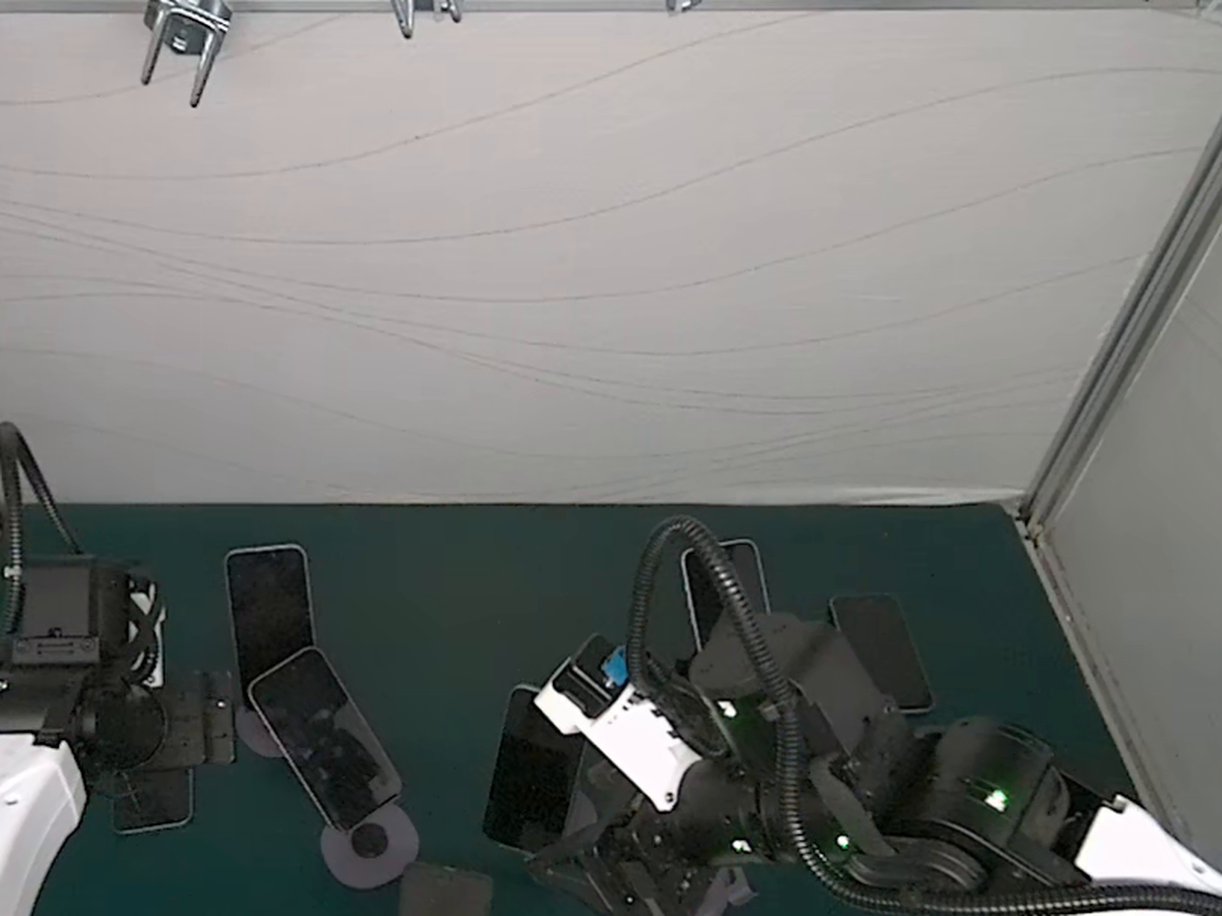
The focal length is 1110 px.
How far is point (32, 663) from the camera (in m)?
0.635
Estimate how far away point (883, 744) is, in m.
0.506
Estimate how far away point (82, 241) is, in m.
1.009
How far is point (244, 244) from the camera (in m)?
1.018
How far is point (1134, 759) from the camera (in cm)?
109.6
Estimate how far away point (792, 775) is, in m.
0.491
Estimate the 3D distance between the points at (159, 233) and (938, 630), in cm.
85.5
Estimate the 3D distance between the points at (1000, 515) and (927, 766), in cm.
88.5
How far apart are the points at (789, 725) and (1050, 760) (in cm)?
11.1
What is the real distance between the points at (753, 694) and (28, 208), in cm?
82.3
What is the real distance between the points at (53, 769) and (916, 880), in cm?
40.1
